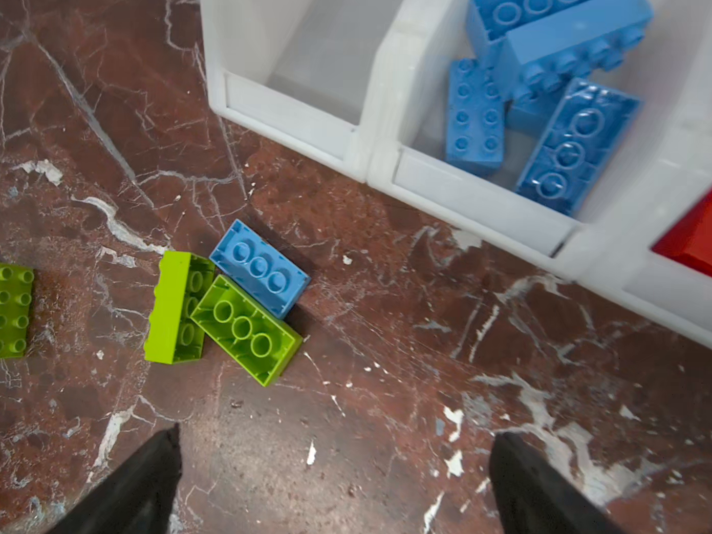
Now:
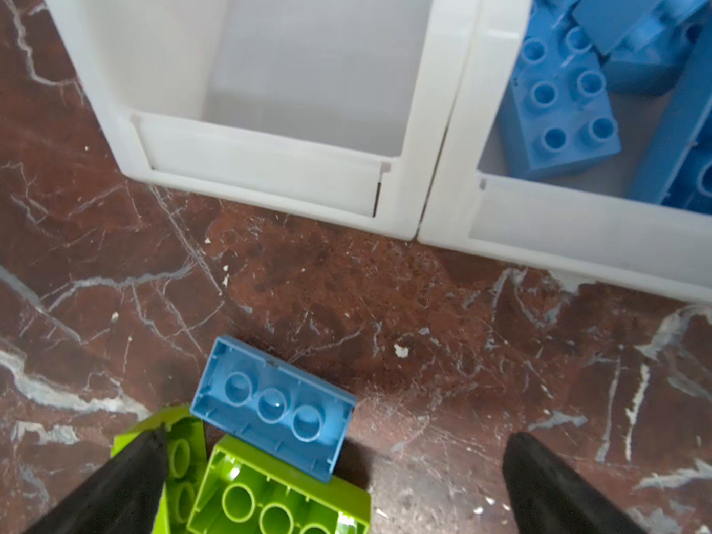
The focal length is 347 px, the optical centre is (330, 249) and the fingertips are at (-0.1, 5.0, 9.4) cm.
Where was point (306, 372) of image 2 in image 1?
[284, 256]
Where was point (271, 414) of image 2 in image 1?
[256, 273]
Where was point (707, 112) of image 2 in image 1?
[541, 144]
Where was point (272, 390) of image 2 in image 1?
[261, 259]
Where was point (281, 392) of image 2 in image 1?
[266, 261]
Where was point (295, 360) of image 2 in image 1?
[280, 249]
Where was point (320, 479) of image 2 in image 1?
[275, 316]
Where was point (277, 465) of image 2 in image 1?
[252, 298]
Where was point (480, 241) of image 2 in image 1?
[399, 187]
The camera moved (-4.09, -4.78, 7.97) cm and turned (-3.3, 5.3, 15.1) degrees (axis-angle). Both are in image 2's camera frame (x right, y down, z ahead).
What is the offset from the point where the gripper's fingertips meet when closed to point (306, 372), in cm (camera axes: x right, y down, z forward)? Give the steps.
In image 1: (284, 256)
Lens distortion: small
With the camera's turn undone = (284, 256) rotated by (3.3, -5.3, -15.1) degrees = (252, 252)
Disparity in y = 252 - 372 = -120 px
Pixels from centre = 252 - 249 = 3 px
Depth = (focal length * move down - pixels from centre * move ahead) / disparity = (347 * (-4.78) - 3 * 7.97) / (-120) = (-1658.66 - 23.91) / (-120) = -1682.57 / (-120) = 14.0 cm
Right of the camera: about -1.0 cm
Down from the camera: about 4.6 cm
From the fingertips = (right, down, depth) - fingertips = (-1.0, 4.6, 14.0) - (-0.1, 5.0, 9.4) = (-0.9, -0.4, 4.6) cm
Between the fingers? no
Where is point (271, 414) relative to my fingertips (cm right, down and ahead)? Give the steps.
In image 1: (256, 273)
Lens distortion: small
With the camera's turn undone = (256, 273) rotated by (3.3, -5.3, -15.1) degrees = (229, 277)
Disparity in y = 277 - 414 = -137 px
Pixels from centre = 277 - 249 = 28 px
Depth = (focal length * move down - pixels from centre * move ahead) / disparity = (347 * (-4.78) - 28 * 7.97) / (-137) = (-1658.66 - 223.16) / (-137) = -1881.82 / (-137) = 13.7 cm
Right of the camera: about -2.3 cm
Down from the camera: about 6.1 cm
From the fingertips = (right, down, depth) - fingertips = (-2.3, 6.1, 13.7) - (-0.1, 5.0, 9.4) = (-2.2, 1.1, 4.3) cm
Between the fingers? no
